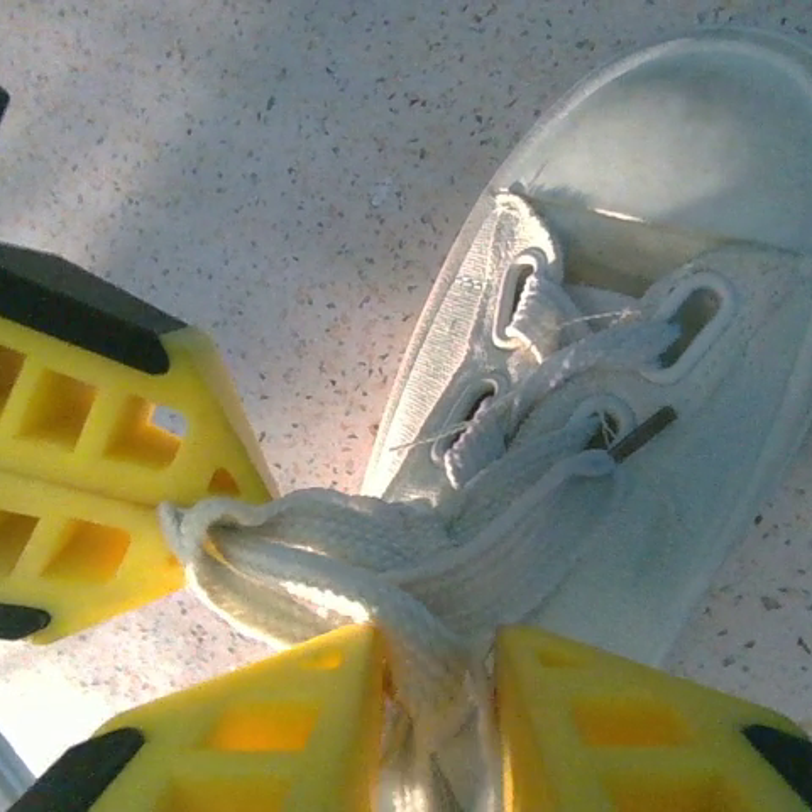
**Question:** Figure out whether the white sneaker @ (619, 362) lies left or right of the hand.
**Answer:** right

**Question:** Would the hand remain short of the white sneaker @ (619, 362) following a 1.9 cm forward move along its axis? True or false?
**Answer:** true

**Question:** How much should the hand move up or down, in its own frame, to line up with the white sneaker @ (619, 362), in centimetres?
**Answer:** Nudge it 2.6 cm up.

